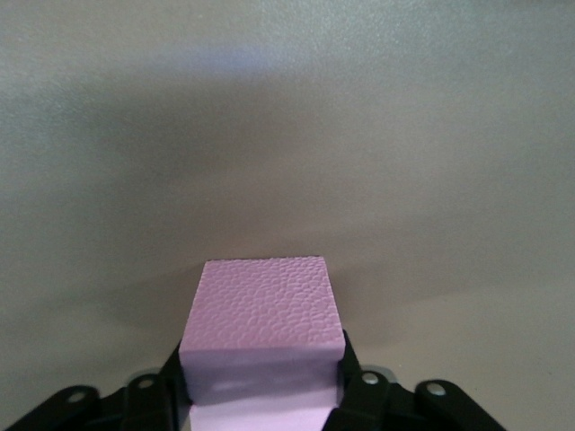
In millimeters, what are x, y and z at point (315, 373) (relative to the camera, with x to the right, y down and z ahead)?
(10, 57, 126)

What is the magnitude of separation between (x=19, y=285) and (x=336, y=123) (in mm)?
174

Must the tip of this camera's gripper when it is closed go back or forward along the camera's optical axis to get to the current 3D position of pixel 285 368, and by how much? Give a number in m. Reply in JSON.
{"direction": "back", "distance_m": 0.040}

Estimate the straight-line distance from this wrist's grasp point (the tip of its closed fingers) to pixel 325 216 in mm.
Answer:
66

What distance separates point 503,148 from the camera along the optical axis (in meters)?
0.16

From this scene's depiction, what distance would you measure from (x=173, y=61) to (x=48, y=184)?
3.13 inches

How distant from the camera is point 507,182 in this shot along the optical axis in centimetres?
16.5

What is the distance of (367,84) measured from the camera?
14.5 centimetres

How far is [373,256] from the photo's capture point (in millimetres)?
177

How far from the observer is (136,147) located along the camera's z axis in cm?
15.0

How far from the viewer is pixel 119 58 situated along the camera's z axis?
136 millimetres

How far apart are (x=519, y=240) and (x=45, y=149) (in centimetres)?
23.0

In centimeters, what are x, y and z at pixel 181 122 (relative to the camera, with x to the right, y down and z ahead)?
(-4.5, -4.0, 14.7)

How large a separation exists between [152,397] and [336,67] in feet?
0.45

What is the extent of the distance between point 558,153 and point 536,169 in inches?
0.45

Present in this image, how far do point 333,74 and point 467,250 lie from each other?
112mm

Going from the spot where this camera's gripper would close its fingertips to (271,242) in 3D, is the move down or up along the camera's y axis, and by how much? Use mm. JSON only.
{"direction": "up", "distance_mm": 47}

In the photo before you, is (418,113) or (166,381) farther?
(418,113)

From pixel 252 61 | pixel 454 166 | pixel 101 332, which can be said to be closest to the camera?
pixel 252 61

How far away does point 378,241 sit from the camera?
0.571 feet

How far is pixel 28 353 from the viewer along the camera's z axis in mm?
189

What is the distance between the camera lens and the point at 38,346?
0.617 ft

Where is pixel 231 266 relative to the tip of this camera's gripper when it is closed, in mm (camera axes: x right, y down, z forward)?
(-17, -36, 4)

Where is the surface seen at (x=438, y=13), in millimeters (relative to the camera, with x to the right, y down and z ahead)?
(59, -80, 136)

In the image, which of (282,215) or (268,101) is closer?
(268,101)

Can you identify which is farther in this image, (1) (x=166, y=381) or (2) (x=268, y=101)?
(2) (x=268, y=101)

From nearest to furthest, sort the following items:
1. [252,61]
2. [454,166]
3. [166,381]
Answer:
[166,381], [252,61], [454,166]
